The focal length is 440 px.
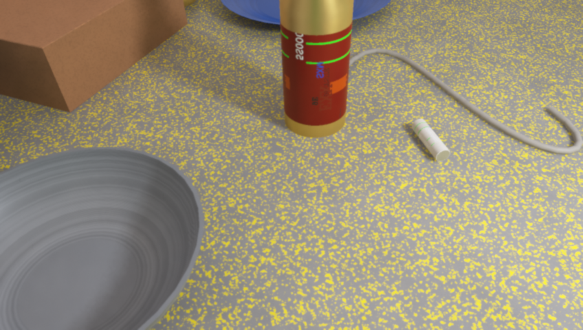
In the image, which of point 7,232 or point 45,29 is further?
point 45,29

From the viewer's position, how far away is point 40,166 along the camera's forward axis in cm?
35.1

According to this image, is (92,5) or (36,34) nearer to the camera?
(36,34)

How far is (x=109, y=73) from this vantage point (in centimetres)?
52.8

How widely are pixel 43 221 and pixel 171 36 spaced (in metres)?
0.353

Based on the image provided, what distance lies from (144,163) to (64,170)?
6.6cm

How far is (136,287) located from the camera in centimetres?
31.6

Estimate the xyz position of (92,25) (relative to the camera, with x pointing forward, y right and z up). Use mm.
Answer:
(487, -218, 153)

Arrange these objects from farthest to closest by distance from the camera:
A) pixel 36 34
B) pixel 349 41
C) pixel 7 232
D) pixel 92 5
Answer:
1. pixel 92 5
2. pixel 36 34
3. pixel 349 41
4. pixel 7 232

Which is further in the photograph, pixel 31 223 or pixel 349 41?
pixel 349 41

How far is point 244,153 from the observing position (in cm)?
42.9

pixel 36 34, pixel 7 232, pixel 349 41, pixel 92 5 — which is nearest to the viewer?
pixel 7 232

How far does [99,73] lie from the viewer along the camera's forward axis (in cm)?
51.3

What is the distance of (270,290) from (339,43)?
0.698 ft

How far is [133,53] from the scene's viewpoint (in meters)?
0.557

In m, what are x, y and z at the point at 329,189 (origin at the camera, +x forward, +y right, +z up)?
(0.390, 0.033, -0.021)

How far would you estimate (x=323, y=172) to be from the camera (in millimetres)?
407

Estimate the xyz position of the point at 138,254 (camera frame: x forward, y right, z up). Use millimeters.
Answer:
(337, -116, -68)

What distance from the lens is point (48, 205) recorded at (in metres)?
0.355

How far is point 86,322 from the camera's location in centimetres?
29.7

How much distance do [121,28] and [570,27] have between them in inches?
23.24

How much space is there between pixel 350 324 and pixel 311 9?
0.240m

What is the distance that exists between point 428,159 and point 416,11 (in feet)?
1.108
